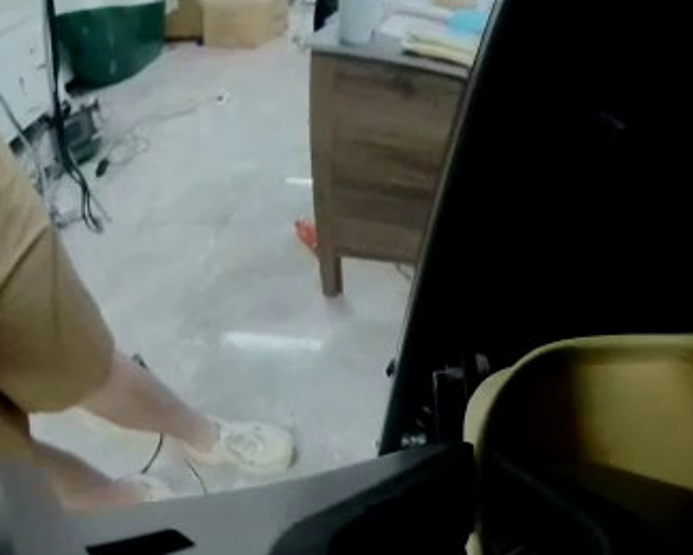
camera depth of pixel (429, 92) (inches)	24.7
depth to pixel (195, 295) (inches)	48.4
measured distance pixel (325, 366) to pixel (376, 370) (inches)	6.4
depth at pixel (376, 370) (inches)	41.1
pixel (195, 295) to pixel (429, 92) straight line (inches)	40.9
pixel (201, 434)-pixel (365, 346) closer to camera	pixel (201, 434)
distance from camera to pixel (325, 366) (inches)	41.4
